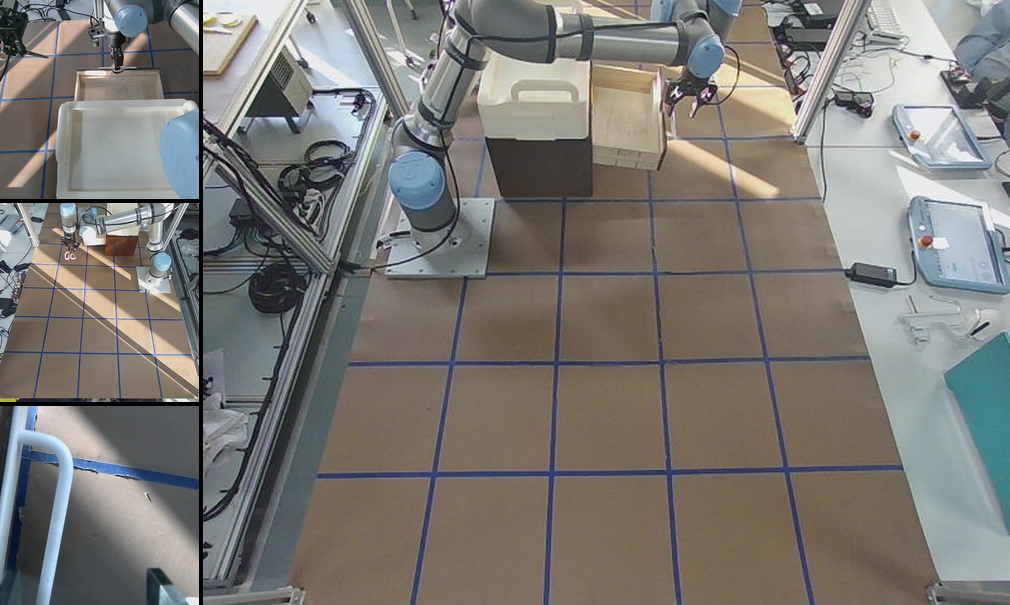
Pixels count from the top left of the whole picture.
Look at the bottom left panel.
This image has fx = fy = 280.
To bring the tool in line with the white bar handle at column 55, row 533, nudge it left.
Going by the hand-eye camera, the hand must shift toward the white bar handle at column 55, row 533 up.
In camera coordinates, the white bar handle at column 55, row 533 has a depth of 14.5 cm.
